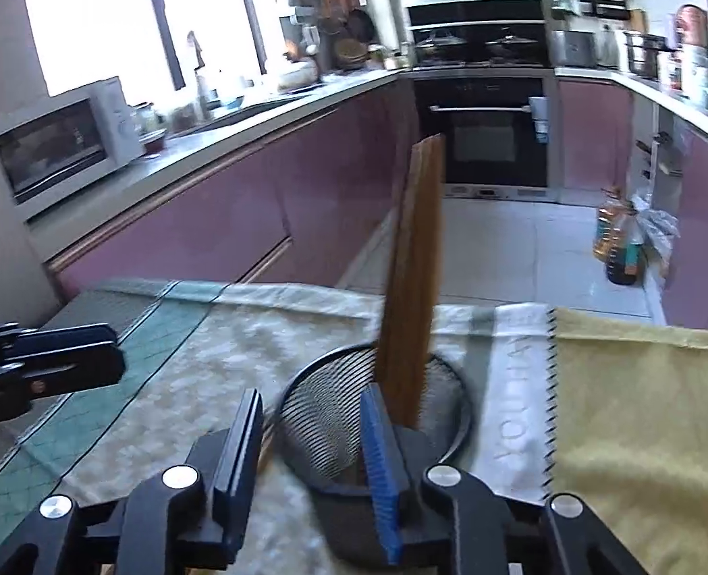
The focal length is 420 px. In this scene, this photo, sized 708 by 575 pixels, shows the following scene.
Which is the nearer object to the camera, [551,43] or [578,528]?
[578,528]

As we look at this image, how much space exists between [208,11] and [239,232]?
1494mm

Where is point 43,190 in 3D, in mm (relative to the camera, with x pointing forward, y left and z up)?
(712, 680, 224)

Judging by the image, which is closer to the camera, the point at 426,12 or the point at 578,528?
the point at 578,528

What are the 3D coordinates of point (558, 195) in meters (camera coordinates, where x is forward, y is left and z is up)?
(2.179, -1.207, 0.537)

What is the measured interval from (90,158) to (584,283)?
5.908ft

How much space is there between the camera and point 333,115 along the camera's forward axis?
1.558 metres

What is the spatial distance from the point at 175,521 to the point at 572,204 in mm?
2543

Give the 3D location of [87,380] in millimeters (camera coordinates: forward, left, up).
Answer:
(142, 109, -38)

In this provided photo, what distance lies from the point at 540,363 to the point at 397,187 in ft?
7.140

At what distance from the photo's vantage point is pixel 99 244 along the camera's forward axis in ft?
2.214

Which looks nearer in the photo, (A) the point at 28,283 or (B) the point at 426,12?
(A) the point at 28,283

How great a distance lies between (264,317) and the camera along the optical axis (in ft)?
1.323

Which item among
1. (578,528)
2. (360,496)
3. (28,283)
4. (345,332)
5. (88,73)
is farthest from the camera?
(88,73)

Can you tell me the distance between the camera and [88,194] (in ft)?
2.565

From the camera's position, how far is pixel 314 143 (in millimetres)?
1428

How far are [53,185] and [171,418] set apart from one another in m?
0.754

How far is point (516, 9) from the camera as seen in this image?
6.465 ft

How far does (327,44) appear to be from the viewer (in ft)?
7.858

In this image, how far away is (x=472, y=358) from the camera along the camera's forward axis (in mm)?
320

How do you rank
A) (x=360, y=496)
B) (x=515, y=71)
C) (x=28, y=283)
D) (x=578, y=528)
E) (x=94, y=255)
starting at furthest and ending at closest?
(x=515, y=71) > (x=94, y=255) > (x=28, y=283) > (x=360, y=496) > (x=578, y=528)

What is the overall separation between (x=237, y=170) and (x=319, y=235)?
0.512m

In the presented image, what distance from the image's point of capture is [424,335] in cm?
18.7
